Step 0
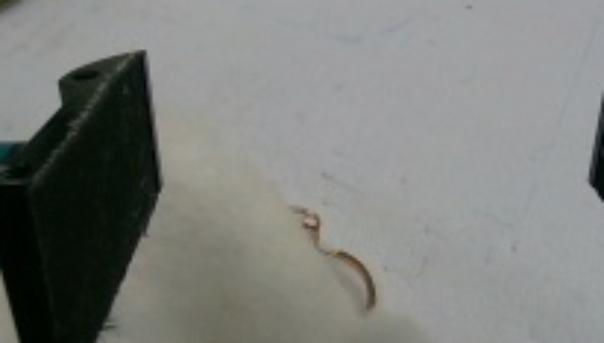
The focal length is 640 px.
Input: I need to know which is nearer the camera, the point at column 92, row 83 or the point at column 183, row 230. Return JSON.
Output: {"answer": "point at column 92, row 83"}
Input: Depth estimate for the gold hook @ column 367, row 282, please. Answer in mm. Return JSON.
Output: {"answer_mm": 186}
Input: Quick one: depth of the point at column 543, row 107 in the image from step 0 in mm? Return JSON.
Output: {"answer_mm": 230}
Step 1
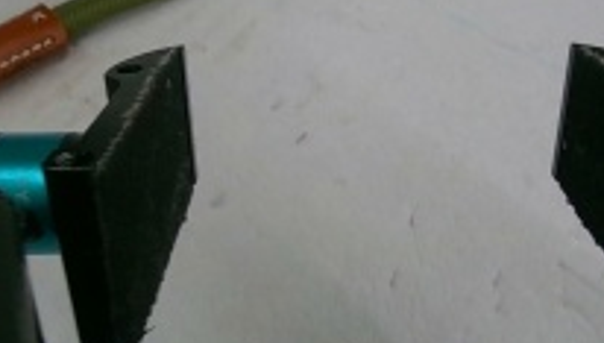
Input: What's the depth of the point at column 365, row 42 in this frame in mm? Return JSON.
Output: {"answer_mm": 216}
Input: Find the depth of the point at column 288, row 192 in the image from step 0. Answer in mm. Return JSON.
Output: {"answer_mm": 206}
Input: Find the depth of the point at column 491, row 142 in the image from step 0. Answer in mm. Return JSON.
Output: {"answer_mm": 220}
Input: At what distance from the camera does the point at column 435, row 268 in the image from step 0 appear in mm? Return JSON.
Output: {"answer_mm": 189}
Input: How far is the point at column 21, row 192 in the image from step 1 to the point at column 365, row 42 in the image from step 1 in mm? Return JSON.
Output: {"answer_mm": 152}
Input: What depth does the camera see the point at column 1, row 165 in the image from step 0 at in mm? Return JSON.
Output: {"answer_mm": 78}
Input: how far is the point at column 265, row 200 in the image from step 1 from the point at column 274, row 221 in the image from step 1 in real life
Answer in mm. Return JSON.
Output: {"answer_mm": 7}
